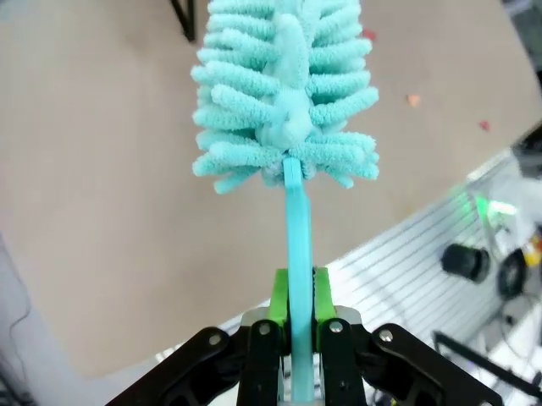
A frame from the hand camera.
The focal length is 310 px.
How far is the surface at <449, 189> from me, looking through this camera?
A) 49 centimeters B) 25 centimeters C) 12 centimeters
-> A
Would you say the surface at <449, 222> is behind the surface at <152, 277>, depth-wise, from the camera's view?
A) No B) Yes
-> B
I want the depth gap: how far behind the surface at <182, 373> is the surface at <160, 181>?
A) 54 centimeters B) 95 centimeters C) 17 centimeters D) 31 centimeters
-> D
